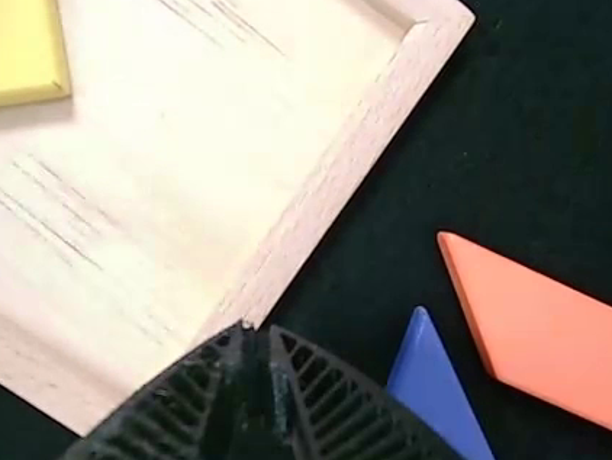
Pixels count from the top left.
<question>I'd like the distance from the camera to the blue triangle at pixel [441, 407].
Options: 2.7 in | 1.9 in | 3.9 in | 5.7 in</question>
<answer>5.7 in</answer>
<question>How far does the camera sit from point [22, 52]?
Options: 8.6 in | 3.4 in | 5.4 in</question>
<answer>5.4 in</answer>
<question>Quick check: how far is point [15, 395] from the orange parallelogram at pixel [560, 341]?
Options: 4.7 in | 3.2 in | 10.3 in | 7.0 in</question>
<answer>4.7 in</answer>
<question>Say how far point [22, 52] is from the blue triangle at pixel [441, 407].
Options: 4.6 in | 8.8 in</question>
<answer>4.6 in</answer>
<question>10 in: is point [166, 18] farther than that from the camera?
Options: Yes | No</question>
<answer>No</answer>
